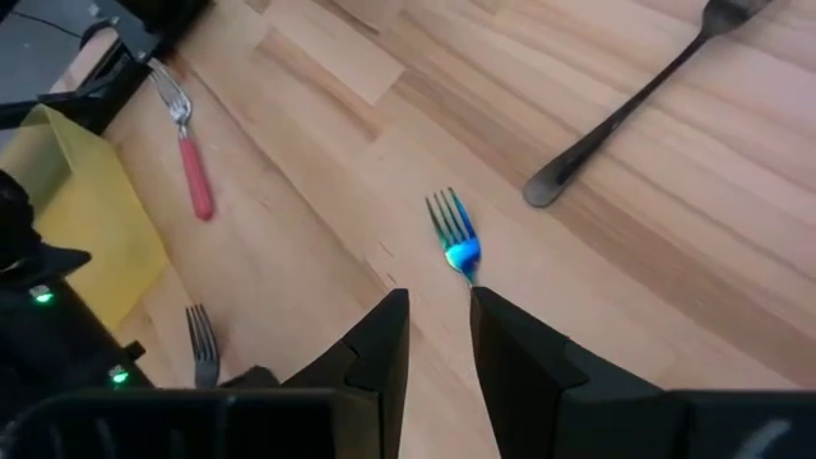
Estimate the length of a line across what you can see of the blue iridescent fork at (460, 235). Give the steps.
Real size ~ 2.4 cm
Edge pixels: (442, 243), (475, 230)
Apparent size = sqrt((475 - 442)**2 + (243 - 230)**2) = 35 px
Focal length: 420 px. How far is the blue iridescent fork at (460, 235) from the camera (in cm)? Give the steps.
Distance = focal length * real size / apparent size = 420 * 2.4 / 35 = 28.8 cm
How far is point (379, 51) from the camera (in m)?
0.354
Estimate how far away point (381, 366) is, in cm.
6.5
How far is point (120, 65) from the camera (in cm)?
48.8
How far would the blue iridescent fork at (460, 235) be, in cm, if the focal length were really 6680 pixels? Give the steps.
Distance = focal length * real size / apparent size = 6680 * 2.4 / 35 = 458.1 cm
